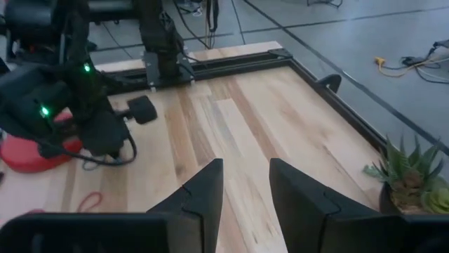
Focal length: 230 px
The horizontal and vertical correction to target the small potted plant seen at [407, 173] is 242mm to the right and 114mm down.
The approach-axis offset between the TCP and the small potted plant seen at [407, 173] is 178mm.
